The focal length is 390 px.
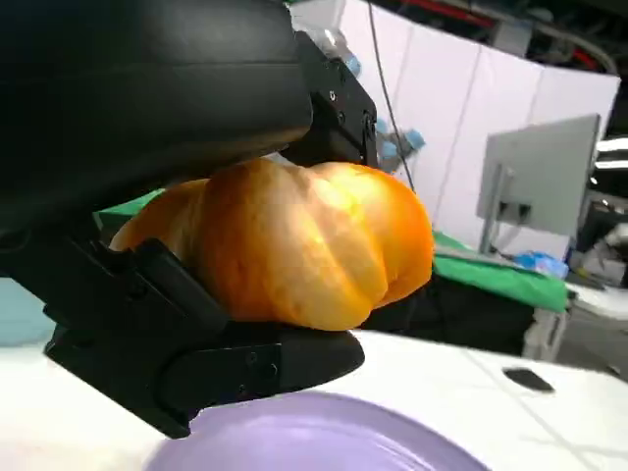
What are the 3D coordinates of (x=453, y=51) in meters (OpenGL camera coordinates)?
(0.658, 0.912, -1.876)

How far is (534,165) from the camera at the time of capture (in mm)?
1217

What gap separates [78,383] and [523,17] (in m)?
3.19

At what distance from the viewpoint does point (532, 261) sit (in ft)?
3.68

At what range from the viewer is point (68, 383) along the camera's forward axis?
0.29 meters

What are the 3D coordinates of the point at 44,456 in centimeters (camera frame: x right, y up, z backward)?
(-15.8, -12.7, -22.0)

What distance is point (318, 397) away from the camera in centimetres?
29.1

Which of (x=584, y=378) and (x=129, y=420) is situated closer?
(x=129, y=420)

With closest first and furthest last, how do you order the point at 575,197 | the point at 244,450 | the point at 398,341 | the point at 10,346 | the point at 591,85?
the point at 244,450 < the point at 10,346 < the point at 398,341 < the point at 575,197 < the point at 591,85

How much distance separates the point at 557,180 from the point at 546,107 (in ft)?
3.46

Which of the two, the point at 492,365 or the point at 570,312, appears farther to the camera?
the point at 570,312

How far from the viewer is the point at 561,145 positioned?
1.11 metres

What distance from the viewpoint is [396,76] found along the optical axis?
72.92 inches

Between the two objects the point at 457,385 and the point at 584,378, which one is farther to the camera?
the point at 584,378

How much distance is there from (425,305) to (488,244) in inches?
25.22

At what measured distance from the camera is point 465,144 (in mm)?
1929

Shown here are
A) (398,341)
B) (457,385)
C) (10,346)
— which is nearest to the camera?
(10,346)

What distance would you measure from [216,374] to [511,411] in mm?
430

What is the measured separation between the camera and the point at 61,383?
0.29 meters

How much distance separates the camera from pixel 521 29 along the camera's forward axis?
8.533ft

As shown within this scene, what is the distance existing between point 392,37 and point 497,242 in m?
1.11

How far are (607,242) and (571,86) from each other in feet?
2.72

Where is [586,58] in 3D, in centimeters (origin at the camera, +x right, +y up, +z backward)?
(196.1, 131.9, -280.4)
